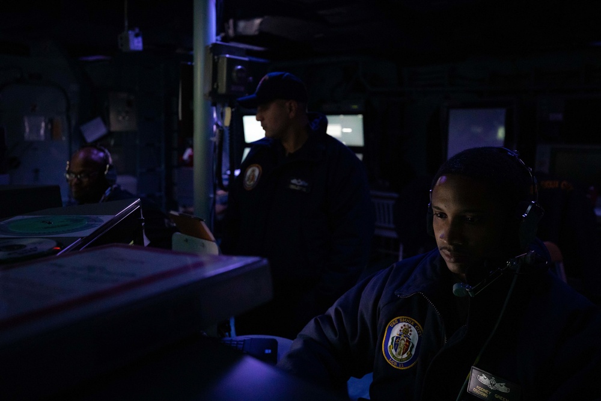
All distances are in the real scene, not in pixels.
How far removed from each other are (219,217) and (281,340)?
2.79m

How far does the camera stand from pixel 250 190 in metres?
2.33

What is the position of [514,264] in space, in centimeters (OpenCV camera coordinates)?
(47, 14, 106)

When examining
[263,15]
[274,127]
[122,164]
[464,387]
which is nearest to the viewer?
[464,387]

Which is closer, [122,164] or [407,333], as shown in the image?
[407,333]

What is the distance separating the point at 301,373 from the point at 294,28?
4.40 m

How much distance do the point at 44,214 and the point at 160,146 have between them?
6.58 m

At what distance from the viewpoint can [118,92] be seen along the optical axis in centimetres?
676

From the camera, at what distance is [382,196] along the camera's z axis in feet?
16.9

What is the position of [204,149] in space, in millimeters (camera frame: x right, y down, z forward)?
(-538, -287, 2676)

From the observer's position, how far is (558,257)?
98.8 inches

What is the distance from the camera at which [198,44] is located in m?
2.62

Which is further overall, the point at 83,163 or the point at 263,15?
the point at 263,15

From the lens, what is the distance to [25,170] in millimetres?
5754

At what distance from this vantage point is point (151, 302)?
1.27 feet

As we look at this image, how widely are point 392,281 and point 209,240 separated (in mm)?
498

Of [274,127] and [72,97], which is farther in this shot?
[72,97]

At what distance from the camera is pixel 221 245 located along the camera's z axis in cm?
248

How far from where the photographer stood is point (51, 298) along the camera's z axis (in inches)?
14.7

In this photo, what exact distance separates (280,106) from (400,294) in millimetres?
1353

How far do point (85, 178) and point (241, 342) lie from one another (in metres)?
1.81

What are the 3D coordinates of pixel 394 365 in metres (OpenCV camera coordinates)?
(0.23, 0.40, 1.16)

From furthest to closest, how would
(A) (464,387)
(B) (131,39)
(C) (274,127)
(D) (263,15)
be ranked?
(D) (263,15)
(B) (131,39)
(C) (274,127)
(A) (464,387)
